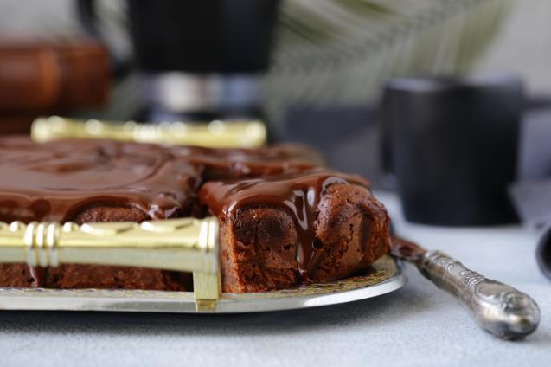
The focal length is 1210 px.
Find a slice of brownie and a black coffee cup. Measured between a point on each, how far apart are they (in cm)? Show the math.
Slice of brownie: at (296, 228), depth ≈ 52.7 cm
Black coffee cup: at (453, 147), depth ≈ 70.6 cm
Gap in the image plane ≈ 10.3 cm
Depth gap = 70.6 - 52.7 = 17.9 cm
Straight-line distance = √(gap in the image plane² + depth gap²) = √(10.3² + 17.9²) = 20.7 cm
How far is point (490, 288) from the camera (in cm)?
49.2
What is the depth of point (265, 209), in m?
0.522
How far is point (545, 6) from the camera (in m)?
0.951
